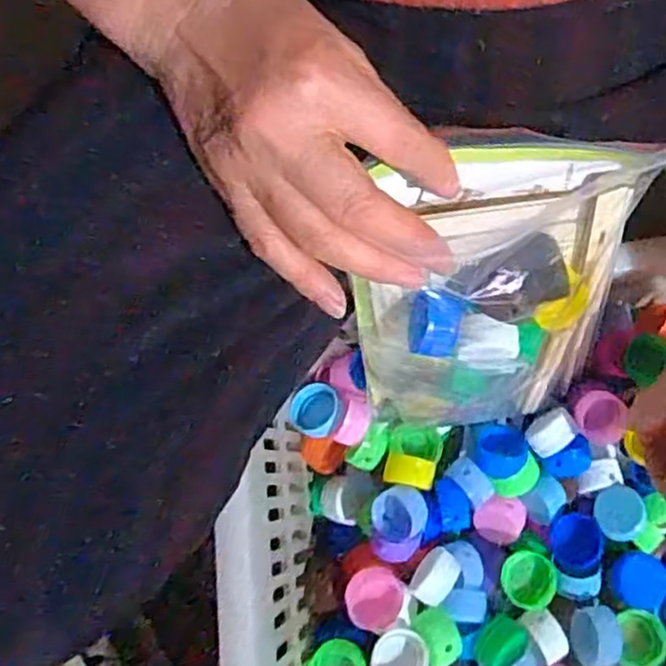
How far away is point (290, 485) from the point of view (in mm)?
470

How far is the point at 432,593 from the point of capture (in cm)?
44.8

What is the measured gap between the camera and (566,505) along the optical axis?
18.01 inches

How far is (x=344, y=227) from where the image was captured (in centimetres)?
27.3

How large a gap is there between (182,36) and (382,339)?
0.190 meters

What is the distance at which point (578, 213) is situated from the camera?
12.75 inches

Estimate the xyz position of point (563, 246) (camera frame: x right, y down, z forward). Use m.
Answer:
(0.114, -0.043, 0.338)

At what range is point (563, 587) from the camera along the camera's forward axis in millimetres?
444

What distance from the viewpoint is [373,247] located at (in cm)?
28.2

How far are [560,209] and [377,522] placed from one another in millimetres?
240

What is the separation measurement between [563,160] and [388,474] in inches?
9.70

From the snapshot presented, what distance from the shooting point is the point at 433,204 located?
1.067 feet

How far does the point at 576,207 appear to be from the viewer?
0.322 metres

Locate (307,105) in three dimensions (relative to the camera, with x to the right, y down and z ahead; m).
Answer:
(-0.007, -0.082, 0.255)

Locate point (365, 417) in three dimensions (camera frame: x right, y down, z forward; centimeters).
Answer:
(2.5, 5.1, 47.6)

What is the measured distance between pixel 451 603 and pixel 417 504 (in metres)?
0.060
